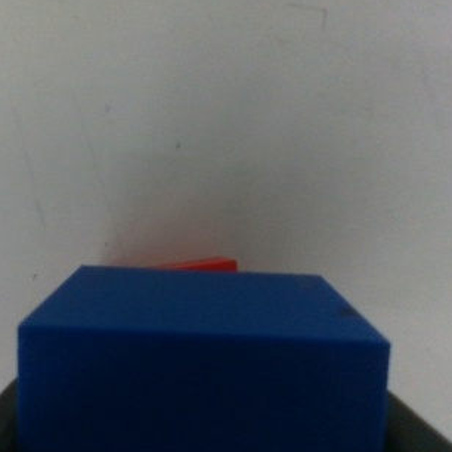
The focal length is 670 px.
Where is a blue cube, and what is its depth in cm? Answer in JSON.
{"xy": [203, 390], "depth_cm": 11.0}
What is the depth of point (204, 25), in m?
0.248
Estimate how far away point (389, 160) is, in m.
0.249
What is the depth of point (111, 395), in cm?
10.9
